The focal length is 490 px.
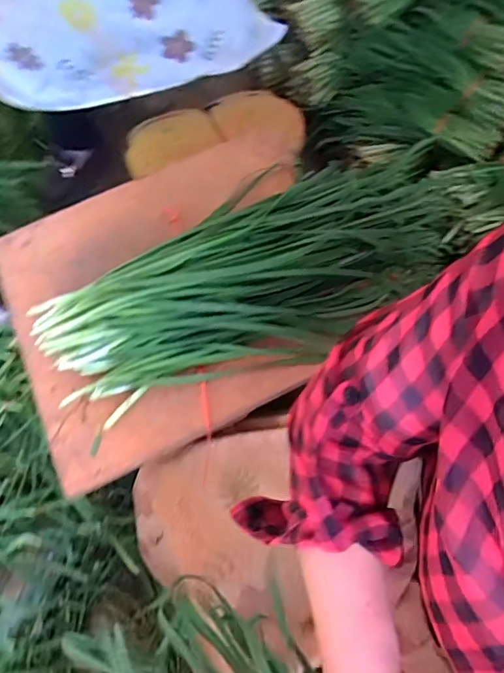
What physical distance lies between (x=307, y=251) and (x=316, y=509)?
318mm

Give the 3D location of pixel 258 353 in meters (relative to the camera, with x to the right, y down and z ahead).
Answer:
(0.007, 0.019, 0.570)

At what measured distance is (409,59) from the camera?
95.0 cm

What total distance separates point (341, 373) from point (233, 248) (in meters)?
0.27

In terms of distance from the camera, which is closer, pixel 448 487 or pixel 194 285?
pixel 448 487

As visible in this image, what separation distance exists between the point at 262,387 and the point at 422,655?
0.28 m

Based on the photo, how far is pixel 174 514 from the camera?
57.5cm

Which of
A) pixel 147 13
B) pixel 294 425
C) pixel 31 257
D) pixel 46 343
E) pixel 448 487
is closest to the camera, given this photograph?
pixel 448 487

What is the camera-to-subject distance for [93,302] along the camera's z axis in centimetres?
53.1

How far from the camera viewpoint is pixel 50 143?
1120 millimetres

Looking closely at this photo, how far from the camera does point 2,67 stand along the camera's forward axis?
34.06 inches

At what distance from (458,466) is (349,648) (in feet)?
0.48

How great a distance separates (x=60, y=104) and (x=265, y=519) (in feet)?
2.83

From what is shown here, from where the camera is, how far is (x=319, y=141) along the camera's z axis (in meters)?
1.09

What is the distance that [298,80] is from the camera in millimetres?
1109

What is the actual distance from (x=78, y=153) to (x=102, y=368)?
0.76 metres

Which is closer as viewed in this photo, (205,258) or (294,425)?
(294,425)

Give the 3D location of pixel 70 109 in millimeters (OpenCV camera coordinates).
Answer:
(-340, -425, 927)

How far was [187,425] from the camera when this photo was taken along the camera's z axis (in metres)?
0.55

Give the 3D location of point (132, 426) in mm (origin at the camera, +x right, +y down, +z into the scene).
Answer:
(-132, 100, 546)

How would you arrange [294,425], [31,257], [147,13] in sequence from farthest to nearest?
[147,13] > [31,257] > [294,425]

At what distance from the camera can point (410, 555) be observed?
1.359 feet

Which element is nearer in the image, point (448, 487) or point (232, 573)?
point (448, 487)
